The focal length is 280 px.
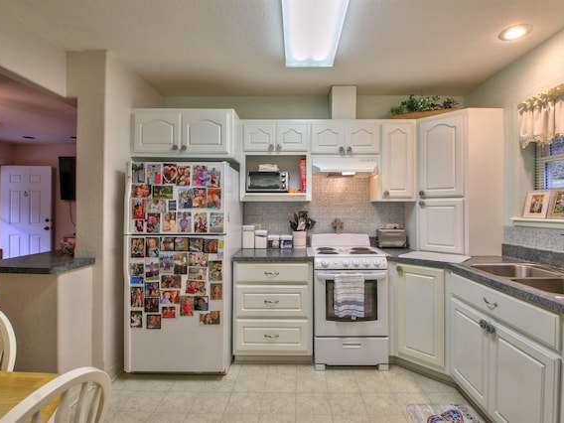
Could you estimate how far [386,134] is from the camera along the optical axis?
2.58m

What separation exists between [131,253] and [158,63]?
1571mm

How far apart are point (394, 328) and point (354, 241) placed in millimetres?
881

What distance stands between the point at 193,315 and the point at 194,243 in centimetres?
56

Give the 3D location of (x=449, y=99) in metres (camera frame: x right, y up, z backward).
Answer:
(1.65, 1.10, -2.65)

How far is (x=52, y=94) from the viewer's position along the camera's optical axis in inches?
83.7

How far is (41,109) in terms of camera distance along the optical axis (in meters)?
3.31

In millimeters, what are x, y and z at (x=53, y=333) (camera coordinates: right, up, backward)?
(-1469, -784, -1864)

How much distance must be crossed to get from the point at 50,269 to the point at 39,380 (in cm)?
107

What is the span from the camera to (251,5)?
5.47 feet

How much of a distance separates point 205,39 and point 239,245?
1712 mm

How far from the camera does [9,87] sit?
2.74 meters

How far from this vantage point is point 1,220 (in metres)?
4.84

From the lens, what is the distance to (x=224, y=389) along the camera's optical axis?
2.08 m

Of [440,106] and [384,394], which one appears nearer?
[384,394]

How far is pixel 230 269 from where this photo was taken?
7.66 feet

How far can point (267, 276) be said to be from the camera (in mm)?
2329

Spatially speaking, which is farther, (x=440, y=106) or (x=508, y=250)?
(x=440, y=106)

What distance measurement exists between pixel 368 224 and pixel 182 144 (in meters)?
1.98

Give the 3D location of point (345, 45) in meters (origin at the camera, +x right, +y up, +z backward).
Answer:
(0.47, 1.22, -2.01)
